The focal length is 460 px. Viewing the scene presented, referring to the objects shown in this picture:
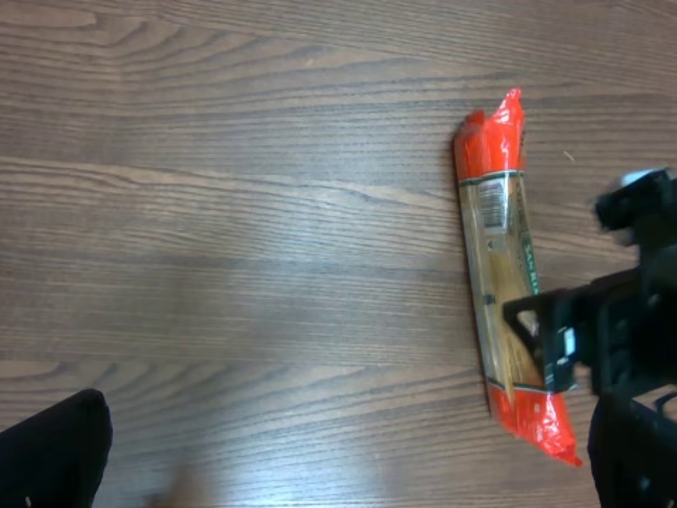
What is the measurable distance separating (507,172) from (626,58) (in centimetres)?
21.4

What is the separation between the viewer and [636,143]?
1.502 feet

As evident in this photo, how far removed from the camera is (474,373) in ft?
1.411

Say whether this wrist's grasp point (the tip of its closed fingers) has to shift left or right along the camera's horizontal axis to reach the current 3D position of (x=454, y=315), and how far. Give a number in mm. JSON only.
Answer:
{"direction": "right", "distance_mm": 109}

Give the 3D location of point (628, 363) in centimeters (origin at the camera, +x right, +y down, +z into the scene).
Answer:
(16.9, 6.4, 26.3)

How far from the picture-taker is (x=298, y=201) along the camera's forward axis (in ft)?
1.313

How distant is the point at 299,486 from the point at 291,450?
0.109 ft

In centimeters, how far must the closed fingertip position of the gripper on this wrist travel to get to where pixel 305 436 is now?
33.5

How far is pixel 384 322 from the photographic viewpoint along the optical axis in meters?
0.415

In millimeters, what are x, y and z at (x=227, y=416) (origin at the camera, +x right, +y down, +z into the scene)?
(-95, 140, 392)

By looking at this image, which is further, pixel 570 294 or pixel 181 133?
pixel 181 133

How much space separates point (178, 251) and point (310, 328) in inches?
5.11

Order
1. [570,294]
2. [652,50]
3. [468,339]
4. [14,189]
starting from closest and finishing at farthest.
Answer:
[570,294]
[14,189]
[468,339]
[652,50]

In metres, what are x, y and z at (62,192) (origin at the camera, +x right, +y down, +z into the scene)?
(-0.222, -0.049, 0.368)

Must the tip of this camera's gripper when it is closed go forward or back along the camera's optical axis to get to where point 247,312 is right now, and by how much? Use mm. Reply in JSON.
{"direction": "forward", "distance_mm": 299}

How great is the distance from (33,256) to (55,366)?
0.090m

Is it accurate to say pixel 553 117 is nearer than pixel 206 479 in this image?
No

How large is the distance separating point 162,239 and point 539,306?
11.50 inches

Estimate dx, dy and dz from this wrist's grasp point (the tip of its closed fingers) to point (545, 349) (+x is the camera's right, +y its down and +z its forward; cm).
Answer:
(12.7, 2.5, 18.4)

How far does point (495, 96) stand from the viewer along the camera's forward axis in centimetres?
43.1

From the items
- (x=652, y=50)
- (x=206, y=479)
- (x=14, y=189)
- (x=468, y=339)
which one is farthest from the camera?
(x=652, y=50)

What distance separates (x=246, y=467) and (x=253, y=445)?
2.0 centimetres

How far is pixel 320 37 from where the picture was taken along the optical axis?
0.402 meters

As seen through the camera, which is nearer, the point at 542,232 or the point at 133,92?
the point at 133,92

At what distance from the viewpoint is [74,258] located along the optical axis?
0.370 metres

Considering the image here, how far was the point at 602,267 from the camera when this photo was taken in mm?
452

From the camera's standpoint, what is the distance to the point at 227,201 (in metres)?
0.390
